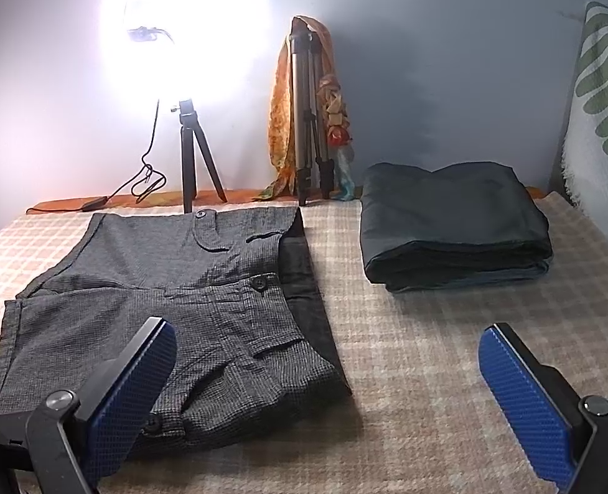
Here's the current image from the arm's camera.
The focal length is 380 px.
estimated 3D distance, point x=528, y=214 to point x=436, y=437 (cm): 30.3
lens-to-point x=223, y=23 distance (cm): 57.1
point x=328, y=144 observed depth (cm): 64.7
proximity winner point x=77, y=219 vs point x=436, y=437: point x=436, y=437
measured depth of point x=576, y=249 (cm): 48.9
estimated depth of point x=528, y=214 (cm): 43.1
